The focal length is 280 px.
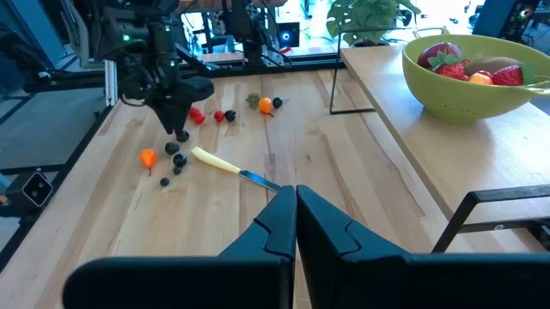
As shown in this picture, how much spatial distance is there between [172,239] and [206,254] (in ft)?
0.192

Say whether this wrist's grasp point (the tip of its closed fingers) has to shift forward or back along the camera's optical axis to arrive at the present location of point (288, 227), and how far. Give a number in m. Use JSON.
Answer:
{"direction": "back", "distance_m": 0.037}

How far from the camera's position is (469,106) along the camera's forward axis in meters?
0.285

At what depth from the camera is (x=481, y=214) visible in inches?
9.00

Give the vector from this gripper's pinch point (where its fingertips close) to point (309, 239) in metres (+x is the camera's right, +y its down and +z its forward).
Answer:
(0.000, 0.008, -0.025)

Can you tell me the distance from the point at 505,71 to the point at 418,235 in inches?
8.95

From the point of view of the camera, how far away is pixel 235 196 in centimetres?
45.3

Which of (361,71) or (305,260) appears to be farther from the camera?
(361,71)

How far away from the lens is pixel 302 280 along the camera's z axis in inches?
13.52

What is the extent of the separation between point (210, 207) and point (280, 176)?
12.8 cm

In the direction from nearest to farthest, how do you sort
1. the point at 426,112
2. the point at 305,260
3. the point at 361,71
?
the point at 305,260 → the point at 426,112 → the point at 361,71

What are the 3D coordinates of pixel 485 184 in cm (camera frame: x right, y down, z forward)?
(20.2, 2.9, 26.2)

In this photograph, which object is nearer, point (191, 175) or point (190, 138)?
point (191, 175)

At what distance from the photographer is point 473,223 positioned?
0.228 m

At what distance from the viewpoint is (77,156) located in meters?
0.541

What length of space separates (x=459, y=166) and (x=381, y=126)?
309mm

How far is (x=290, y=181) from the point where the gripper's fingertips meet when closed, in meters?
0.364

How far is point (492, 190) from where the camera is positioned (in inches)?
8.76

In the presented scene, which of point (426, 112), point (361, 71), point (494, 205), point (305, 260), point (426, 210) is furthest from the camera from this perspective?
point (361, 71)

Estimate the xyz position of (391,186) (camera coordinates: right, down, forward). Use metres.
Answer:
(0.193, 0.054, 0.454)

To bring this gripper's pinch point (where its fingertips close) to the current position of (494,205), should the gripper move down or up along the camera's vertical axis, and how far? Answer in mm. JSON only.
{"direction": "down", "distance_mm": 25}

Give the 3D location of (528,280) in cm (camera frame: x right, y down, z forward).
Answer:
(3.2, 1.6, 3.5)

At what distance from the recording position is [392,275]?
4.1cm

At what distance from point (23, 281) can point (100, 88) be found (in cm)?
58.2

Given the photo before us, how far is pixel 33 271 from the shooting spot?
1.196 feet

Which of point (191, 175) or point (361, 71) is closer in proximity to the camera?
point (361, 71)

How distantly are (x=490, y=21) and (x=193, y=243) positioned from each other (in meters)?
2.361
